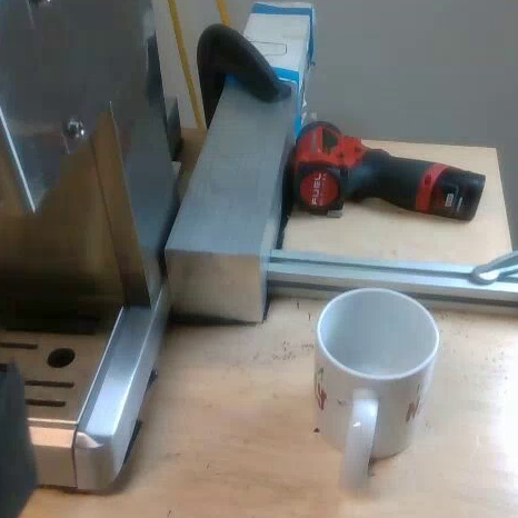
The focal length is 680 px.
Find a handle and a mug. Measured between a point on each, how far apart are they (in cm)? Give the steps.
Handle: at (364, 416), depth ≈ 41.8 cm
Mug: at (378, 336), depth ≈ 50.5 cm
Offset in the image plane ≈ 4.6 cm
Depth offset = 50.5 − 41.8 = 8.7 cm
Distance = √(offset in the image plane² + depth offset²) = √(4.6² + 8.7²) = 9.8 cm
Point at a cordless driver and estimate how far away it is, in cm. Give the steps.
Location: (336, 169)
Edges: (293, 158), (471, 218)
Size in pixels = √((471 − 293)² + (218 − 158)²) = 188 px
Actual size ≈ 18.8 cm
Distance from the camera = focal length × actual size / size in pixels = 680 × 18.8 / 188 = 68.0 cm
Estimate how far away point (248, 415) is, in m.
0.517
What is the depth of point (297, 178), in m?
0.671
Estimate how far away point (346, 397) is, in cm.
44.3
